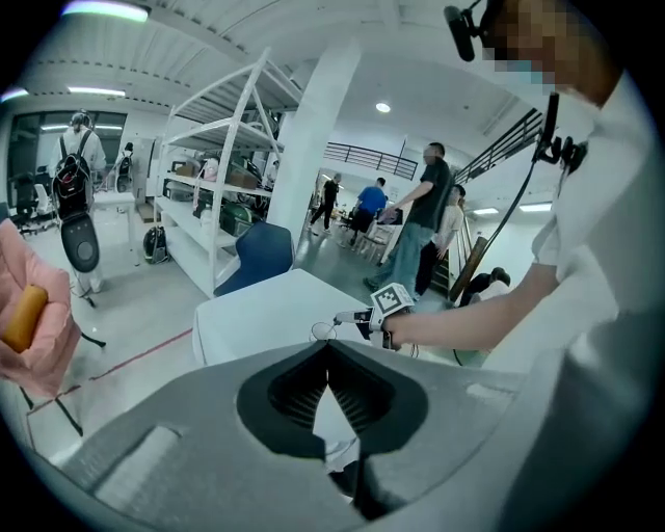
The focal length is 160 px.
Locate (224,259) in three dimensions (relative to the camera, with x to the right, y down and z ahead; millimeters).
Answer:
(-1208, -50, 1580)

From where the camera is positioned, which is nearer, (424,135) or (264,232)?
(264,232)

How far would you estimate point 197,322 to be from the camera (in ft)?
1.465

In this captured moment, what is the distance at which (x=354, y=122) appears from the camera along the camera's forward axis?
17.170 ft

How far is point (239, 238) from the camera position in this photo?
106.3cm

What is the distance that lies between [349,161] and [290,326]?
286.55 inches

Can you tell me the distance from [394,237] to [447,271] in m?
1.473

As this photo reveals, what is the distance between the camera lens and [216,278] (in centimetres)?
104.9

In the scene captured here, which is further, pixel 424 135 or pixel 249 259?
pixel 424 135

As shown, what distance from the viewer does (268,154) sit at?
233.42 inches

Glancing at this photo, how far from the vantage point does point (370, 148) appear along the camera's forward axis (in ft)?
18.157

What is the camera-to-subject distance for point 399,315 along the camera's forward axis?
32.6cm

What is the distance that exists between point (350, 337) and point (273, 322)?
1.007 ft

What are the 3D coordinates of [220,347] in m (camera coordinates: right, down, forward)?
(-0.346, 0.263, 0.395)

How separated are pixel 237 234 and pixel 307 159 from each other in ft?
2.758

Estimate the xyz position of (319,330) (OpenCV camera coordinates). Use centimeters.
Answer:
(-3.6, 20.3, 45.0)

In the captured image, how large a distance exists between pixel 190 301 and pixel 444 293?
12.648 ft

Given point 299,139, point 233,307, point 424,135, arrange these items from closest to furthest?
1. point 233,307
2. point 299,139
3. point 424,135

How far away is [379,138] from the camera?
17.128ft

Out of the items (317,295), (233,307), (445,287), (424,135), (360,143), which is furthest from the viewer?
(360,143)

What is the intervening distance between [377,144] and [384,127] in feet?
2.629

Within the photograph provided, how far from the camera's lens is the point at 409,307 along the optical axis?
335 millimetres
